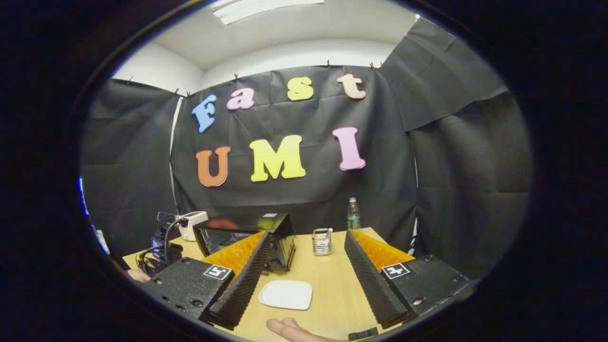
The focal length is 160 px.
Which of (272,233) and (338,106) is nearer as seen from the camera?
(272,233)

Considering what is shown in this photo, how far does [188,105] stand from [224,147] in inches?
31.92

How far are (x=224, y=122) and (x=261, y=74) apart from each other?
588 mm

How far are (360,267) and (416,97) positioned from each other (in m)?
1.004

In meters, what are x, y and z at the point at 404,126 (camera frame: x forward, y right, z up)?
(0.807, 0.652, 0.361)

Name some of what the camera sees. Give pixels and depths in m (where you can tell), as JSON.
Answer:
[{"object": "wire holder", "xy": [321, 241]}, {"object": "water bottle", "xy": [352, 214]}, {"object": "oven", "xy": [285, 244], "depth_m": 0.447}]

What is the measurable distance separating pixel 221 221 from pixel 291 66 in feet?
4.671

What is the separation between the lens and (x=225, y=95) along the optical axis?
1.012m

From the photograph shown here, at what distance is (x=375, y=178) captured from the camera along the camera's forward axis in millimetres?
850

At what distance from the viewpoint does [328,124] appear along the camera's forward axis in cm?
93.3

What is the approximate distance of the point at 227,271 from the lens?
65mm

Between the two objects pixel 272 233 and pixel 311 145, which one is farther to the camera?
pixel 311 145

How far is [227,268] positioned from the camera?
0.069 meters

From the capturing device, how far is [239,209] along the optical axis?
35.33 inches

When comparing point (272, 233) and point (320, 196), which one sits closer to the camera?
point (272, 233)

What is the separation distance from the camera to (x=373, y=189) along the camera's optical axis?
84.6cm

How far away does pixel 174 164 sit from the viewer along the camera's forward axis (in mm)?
948

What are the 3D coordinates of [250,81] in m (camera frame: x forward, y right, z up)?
(1.016, -0.467, 0.899)
